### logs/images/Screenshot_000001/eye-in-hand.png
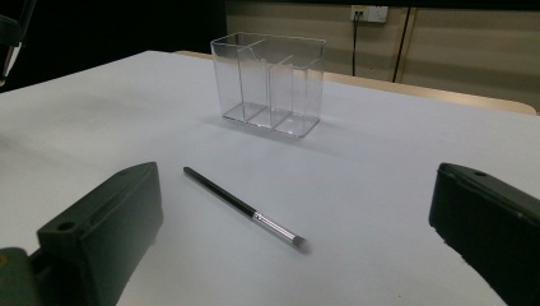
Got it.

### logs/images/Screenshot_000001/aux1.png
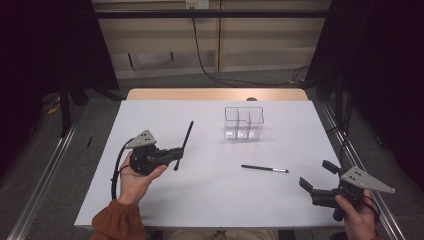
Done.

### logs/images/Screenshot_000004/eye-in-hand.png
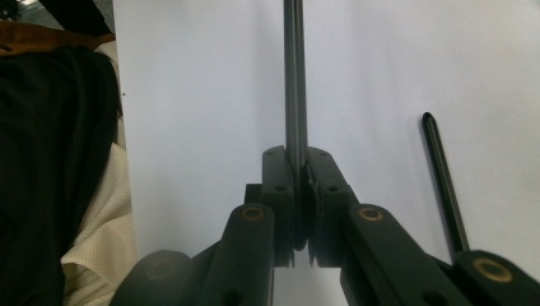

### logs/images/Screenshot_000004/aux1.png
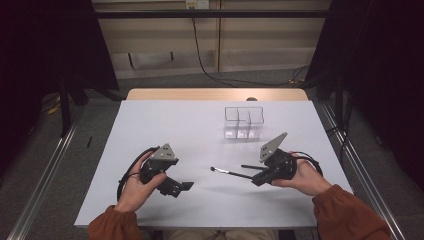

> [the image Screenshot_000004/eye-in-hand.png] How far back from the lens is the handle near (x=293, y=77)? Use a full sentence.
From where the picture was taken, the handle near (x=293, y=77) is about 102 mm away.
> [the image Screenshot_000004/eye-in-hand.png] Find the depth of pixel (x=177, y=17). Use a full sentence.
The distance from the camera to pixel (x=177, y=17) is 208 mm.
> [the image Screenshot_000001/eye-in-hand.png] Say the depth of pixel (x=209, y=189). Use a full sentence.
The camera sees pixel (x=209, y=189) at a depth of 263 mm.
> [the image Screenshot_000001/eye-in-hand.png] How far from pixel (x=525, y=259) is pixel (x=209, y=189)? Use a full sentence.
Measured point to point, pixel (x=209, y=189) and pixel (x=525, y=259) are 232 mm apart.
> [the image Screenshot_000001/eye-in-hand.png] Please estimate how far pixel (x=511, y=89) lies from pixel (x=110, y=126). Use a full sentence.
The estimated distance from pixel (x=110, y=126) to pixel (x=511, y=89) is 1514 mm.
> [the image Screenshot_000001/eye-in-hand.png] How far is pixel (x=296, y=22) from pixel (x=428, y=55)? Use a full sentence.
A string stretched from pixel (x=296, y=22) to pixel (x=428, y=55) would measure 697 mm.
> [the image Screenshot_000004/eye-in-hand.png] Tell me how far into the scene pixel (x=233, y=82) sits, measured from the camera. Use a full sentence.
Measured from the camera, pixel (x=233, y=82) is 187 mm away.
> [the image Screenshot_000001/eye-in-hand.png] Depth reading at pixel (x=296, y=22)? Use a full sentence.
Pixel (x=296, y=22) sits 1527 mm from the camera.
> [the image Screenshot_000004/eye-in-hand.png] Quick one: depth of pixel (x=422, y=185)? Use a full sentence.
From where the picture was taken, pixel (x=422, y=185) is about 154 mm away.
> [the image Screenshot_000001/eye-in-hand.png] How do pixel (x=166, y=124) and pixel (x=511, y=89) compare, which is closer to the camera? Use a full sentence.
Of pixel (x=166, y=124) and pixel (x=511, y=89), nearest the camera position is pixel (x=166, y=124).
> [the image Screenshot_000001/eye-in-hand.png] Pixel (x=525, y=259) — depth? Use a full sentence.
The scene depth at pixel (x=525, y=259) is 61 mm.
